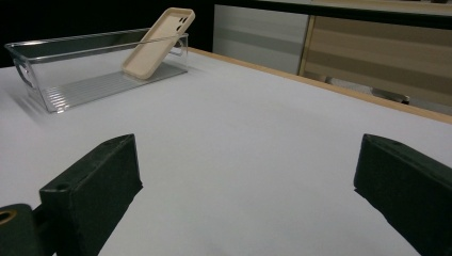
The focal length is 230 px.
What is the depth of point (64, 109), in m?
0.32
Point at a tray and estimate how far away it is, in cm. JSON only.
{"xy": [69, 66], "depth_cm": 30.7}
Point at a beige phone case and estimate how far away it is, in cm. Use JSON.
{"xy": [140, 65], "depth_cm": 38.5}
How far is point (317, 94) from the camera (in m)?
0.40
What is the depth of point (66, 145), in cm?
25.2
